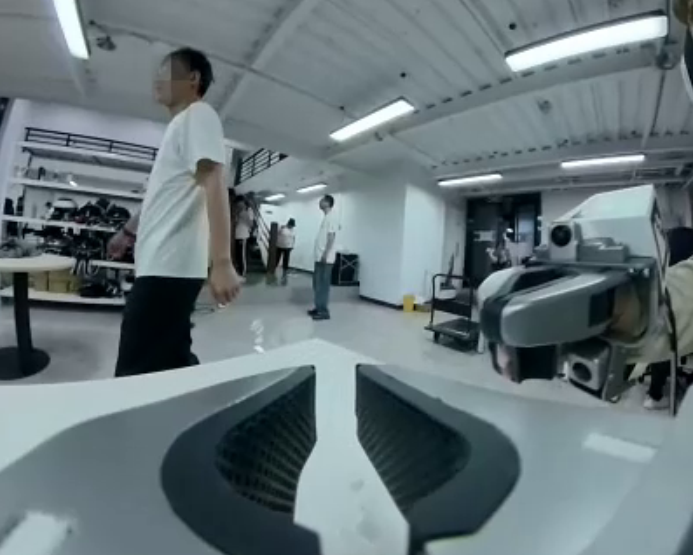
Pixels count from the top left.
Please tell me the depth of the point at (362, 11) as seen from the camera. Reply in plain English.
Roughly 128 centimetres from the viewpoint.
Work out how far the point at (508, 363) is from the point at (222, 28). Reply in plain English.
It's about 257 centimetres.
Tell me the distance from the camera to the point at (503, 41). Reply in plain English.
The camera is 133 centimetres from the point at (503, 41).
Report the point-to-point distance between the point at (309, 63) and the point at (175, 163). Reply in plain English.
Close to 188 centimetres.
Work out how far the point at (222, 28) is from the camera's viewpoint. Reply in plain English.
141 centimetres, roughly.
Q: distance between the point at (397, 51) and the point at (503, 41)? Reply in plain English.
About 84 centimetres apart.
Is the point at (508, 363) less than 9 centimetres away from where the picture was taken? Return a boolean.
False
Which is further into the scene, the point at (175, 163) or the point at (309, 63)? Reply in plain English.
The point at (309, 63) sits farther back.
